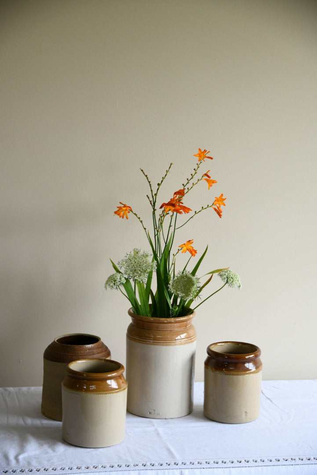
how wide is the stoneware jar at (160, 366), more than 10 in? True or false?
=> false
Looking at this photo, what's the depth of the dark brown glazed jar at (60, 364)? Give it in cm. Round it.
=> 163 cm
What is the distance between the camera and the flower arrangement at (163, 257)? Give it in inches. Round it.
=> 67 in
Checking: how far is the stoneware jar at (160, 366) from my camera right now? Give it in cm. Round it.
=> 164 cm
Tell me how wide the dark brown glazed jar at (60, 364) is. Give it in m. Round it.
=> 0.16 m
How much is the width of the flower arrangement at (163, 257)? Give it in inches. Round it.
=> 13 in
